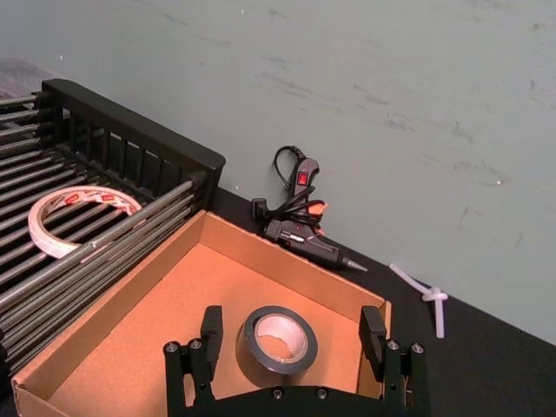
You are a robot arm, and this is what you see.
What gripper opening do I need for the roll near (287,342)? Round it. 6 cm
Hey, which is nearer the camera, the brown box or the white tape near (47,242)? The brown box
